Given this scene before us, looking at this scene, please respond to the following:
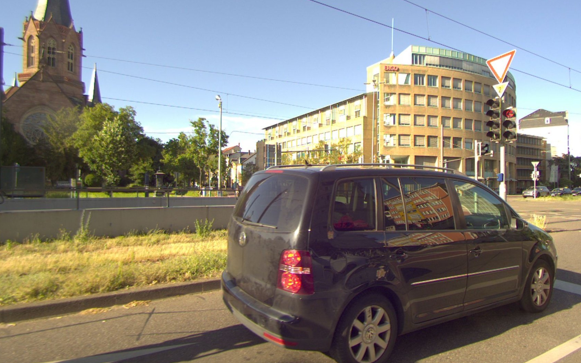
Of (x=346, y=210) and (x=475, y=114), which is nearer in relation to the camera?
(x=346, y=210)

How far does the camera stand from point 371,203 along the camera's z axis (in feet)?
8.90

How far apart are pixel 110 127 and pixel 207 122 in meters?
27.0

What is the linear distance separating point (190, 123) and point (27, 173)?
139 feet

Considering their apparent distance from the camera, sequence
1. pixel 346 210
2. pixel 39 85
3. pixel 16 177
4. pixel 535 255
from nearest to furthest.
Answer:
pixel 346 210 < pixel 535 255 < pixel 16 177 < pixel 39 85

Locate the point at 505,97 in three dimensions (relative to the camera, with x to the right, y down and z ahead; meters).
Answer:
(5.59, -2.11, 8.70)

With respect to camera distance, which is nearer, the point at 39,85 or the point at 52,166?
the point at 52,166

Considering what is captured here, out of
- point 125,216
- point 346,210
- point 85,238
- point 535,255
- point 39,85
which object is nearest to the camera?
point 346,210

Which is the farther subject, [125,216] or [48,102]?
[48,102]

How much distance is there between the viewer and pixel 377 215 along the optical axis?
289 cm

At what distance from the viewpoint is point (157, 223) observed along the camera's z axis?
8.71 m

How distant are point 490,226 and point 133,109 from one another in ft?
214

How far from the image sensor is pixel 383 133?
68945 mm

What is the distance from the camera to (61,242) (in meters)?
7.10

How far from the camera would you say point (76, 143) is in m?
53.0

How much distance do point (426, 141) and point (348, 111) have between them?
19.9m

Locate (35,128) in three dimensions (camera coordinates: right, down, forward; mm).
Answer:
(-55292, -11147, 74392)

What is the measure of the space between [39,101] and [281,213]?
91247 millimetres

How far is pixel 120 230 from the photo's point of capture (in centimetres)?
830

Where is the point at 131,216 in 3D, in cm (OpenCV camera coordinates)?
(-390, 83, 839)

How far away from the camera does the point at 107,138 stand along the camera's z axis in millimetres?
29294

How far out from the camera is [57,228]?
765 centimetres

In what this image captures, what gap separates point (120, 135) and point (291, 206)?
3120cm
